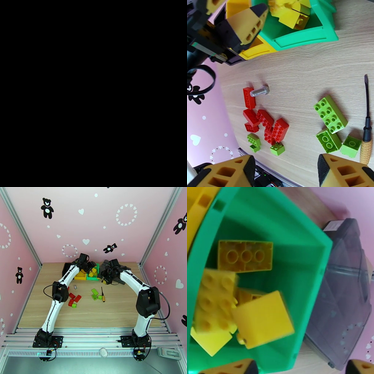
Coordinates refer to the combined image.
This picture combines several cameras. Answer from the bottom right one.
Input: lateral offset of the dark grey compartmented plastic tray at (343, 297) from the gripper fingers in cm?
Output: Roughly 6.9 cm to the right.
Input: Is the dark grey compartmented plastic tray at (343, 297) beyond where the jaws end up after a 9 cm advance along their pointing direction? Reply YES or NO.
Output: YES
